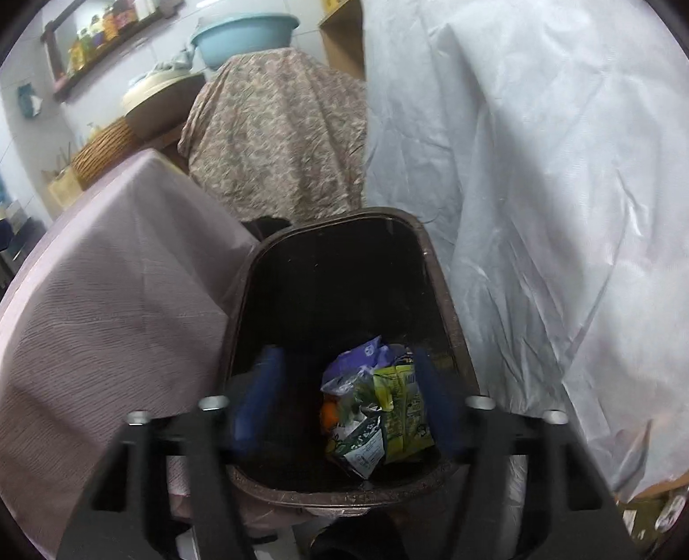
### Need depth of pixel 206,357 from the camera. (Unit: metres) Format: JSON
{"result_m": 0.225}

### What is the distance between the camera and pixel 291,319? (Unit: metres) Format: JSON
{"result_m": 0.382}

### closest to cam between pixel 521,159 and pixel 451,131? Format: JSON
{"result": "pixel 521,159"}

### Pixel 335,368 is how far from pixel 126,303? (Unit: metres) Format: JSON
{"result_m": 0.339}

### Determine the distance from pixel 206,357 to pixel 451,131. (Unit: metres) Format: JSON
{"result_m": 0.351}

